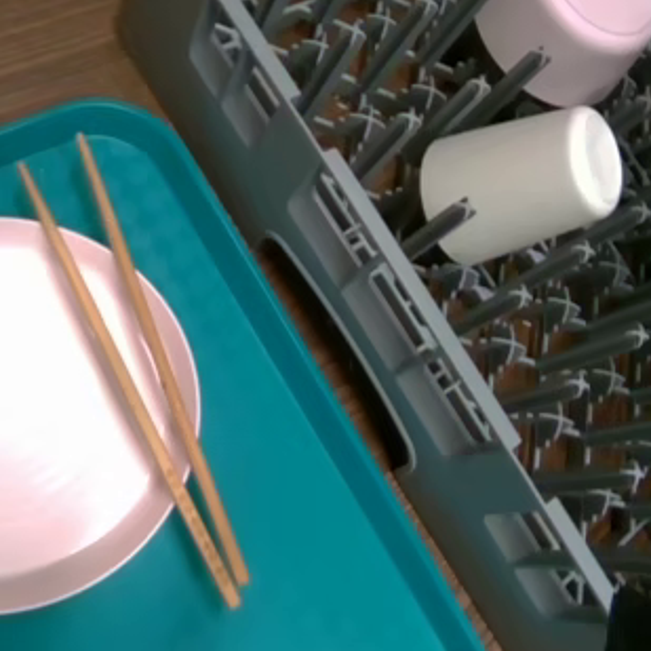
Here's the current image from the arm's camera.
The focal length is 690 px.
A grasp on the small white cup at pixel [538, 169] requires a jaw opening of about 63 mm.
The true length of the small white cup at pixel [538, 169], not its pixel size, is 100 mm.
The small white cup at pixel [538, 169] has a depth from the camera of 336 mm.
